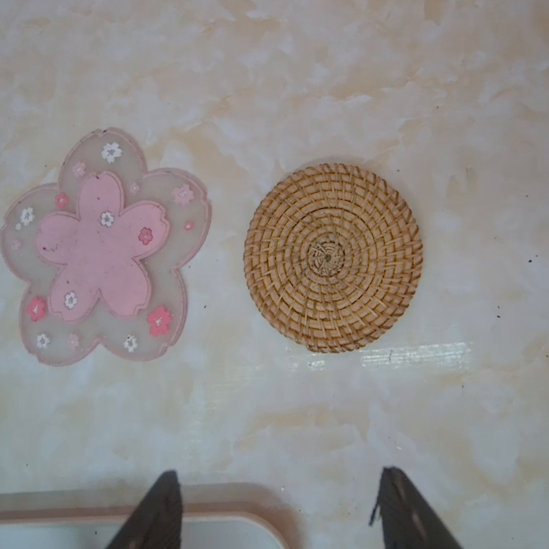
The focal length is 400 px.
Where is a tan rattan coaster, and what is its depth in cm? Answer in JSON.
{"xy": [334, 244], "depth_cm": 24.4}
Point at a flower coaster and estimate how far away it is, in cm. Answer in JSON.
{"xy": [99, 236], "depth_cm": 27.4}
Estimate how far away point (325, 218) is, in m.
0.247
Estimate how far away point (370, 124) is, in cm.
25.6
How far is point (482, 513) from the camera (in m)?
0.215
